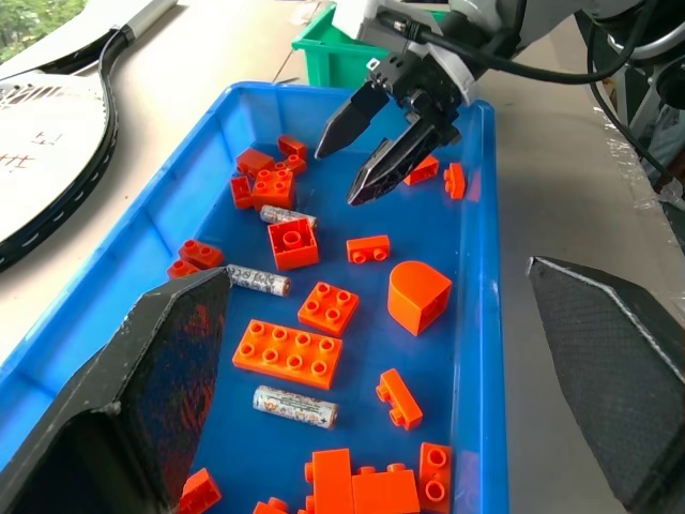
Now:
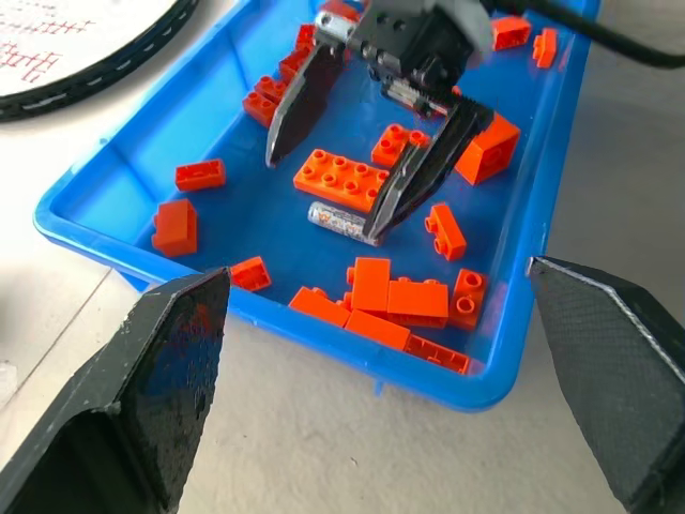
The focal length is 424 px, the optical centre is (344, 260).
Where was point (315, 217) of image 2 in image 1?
[261, 406]
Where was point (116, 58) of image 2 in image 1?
[22, 237]
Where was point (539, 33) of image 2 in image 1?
[447, 167]
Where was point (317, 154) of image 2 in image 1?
[254, 327]
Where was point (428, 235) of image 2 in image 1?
[382, 405]
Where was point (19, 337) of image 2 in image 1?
out of view
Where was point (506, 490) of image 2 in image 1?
out of view
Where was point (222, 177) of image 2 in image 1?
hidden
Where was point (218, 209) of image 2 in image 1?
hidden
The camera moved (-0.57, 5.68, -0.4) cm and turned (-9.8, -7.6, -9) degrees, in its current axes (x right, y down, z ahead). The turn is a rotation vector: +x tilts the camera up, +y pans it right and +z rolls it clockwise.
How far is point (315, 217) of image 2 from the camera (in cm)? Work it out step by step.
In image 1: (261, 406)
Lens distortion: small
Without the rotation = (261, 406) rotated by (9.8, 7.6, 9) degrees = (305, 317)
Parallax in y = 317 - 217 = 100 px
Pixels from centre = 317 - 260 = 57 px
Depth = (focal length * move down - pixels from centre * move ahead) / parallax = (424 * 5.68 - 57 * (-0.4)) / 100 = (2408.32 - (-22.8)) / 100 = 2431.12 / 100 = 24.3 cm
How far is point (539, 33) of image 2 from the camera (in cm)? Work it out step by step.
In image 1: (447, 167)
Lens distortion: small
Without the rotation = (447, 167) rotated by (9.8, 7.6, 9) degrees = (537, 105)
Parallax in y = 105 - 33 = 72 px
Pixels from centre = 105 - 260 = -155 px
Depth = (focal length * move down - pixels from centre * move ahead) / parallax = (424 * 5.68 - (-155) * (-0.4)) / 72 = (2408.32 - 62) / 72 = 2346.32 / 72 = 32.6 cm
